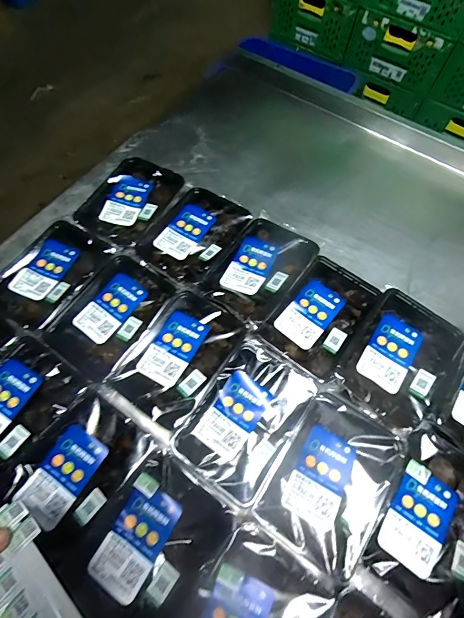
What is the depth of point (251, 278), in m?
0.483
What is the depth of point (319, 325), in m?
0.458
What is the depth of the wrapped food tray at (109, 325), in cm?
47.1
